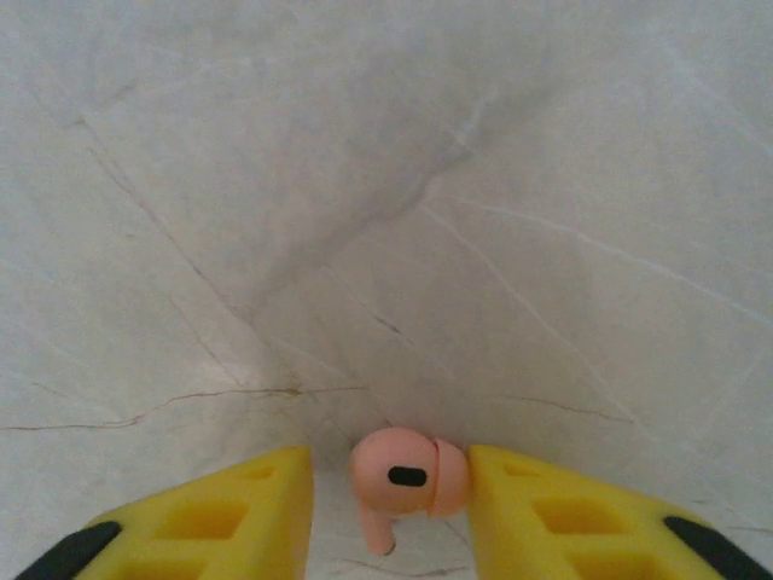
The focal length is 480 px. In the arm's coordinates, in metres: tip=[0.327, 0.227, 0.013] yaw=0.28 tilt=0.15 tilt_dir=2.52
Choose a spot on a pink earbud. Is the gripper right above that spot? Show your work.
Pink earbud: at (406, 471)
Going straight down, the gripper lands at: (388, 470)
Gap right in the image ≈ 0.004 m
Gap up in the image ≈ 0.006 m
Image right, in the arm's axes = (cos(yaw), sin(yaw)) = (cos(0.28), sin(0.28)) = (0.961, 0.276)
Image up, in the arm's axes = (-sin(yaw), cos(yaw)) = (-0.276, 0.961)
Move = gap right × image right + gap up × image up = 0.004 × (0.961, 0.276) + 0.006 × (-0.276, 0.961) = (0.002, 0.007) m
Goal = tip + move = (0.327, 0.227) + (0.002, 0.007) = (0.329, 0.234) m
Distance to move = √(0.002² + 0.007²) = 0.007 m
Lined up (within 0.02 m)? 0.007 < 0.02, so yes
